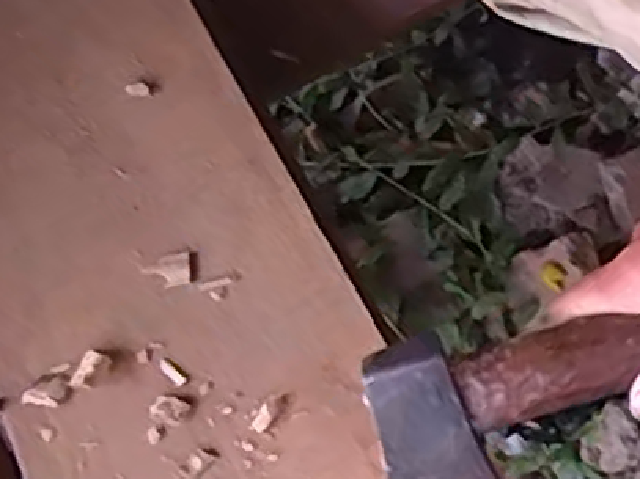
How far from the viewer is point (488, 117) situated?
1.599m

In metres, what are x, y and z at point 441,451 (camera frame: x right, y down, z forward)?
(0.052, 0.090, 0.398)

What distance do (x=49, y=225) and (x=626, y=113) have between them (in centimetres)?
119.2

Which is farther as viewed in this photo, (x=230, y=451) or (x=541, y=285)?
(x=541, y=285)

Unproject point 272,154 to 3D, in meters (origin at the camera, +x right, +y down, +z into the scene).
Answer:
(-0.026, -0.049, 0.544)

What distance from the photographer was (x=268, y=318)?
0.514 metres

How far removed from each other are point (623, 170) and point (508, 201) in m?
0.195

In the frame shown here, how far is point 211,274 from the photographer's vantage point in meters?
0.528

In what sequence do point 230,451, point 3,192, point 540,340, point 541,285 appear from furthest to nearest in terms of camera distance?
1. point 541,285
2. point 3,192
3. point 230,451
4. point 540,340

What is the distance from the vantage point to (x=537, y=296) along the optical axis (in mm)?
1469

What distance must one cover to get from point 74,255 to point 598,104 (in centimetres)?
118.2

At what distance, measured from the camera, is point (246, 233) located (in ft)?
1.753

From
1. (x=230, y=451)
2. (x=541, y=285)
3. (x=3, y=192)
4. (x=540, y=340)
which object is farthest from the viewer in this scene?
(x=541, y=285)

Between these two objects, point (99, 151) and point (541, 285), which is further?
point (541, 285)

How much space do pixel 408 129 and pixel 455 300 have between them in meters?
0.321

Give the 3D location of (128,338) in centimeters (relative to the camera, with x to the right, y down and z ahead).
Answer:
(-10.1, 5.3, 52.2)

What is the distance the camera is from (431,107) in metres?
1.656

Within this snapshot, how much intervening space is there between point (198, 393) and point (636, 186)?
3.779ft

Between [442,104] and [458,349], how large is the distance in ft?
1.467

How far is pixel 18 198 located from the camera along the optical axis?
0.554 metres

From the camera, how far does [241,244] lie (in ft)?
1.747

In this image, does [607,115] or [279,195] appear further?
[607,115]

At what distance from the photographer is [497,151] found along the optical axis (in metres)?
1.474
